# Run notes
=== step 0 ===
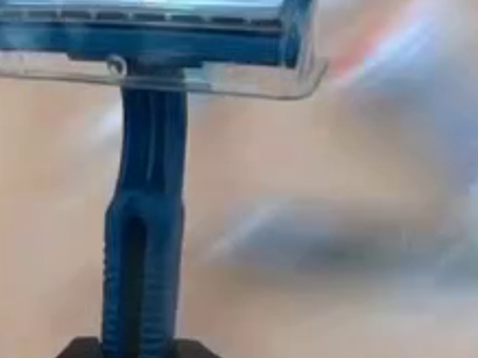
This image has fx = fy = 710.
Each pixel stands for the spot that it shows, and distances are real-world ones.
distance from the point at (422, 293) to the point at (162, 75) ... 15.5 cm.
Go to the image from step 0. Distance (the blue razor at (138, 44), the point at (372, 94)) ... 18.0 cm.
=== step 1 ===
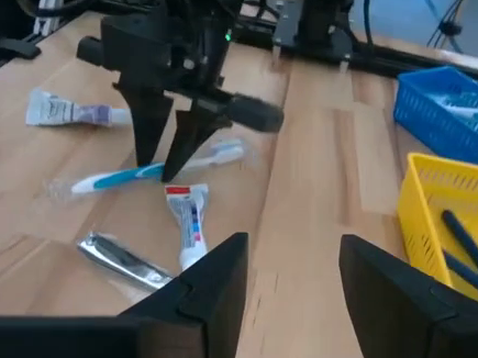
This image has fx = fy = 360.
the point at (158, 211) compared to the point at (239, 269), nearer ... The point at (239, 269).
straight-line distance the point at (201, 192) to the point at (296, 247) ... 9.2 cm.
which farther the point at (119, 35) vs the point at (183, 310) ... The point at (119, 35).
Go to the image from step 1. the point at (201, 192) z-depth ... 30.6 cm.
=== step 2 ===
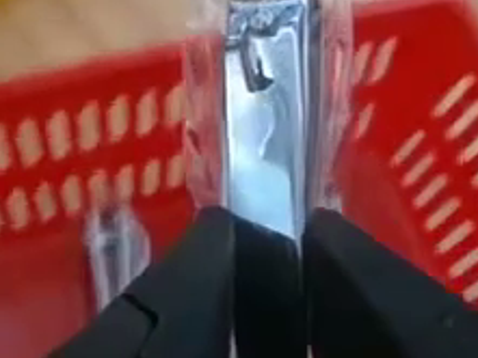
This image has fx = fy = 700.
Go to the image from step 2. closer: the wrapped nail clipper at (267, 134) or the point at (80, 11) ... The wrapped nail clipper at (267, 134).
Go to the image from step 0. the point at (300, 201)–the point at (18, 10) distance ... 16.7 cm.
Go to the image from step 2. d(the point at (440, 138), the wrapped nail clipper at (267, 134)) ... 9.5 cm.
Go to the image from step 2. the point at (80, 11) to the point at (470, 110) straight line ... 12.8 cm.
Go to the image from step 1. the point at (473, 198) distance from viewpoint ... 33.0 cm.
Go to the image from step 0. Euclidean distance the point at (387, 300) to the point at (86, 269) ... 9.5 cm.
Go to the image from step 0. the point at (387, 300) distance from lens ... 21.9 cm.
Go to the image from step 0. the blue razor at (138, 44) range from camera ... 8.4 cm.
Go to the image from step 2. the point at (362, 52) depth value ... 17.7 cm.
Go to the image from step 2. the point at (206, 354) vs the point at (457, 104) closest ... The point at (206, 354).
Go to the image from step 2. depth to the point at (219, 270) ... 8.4 cm.
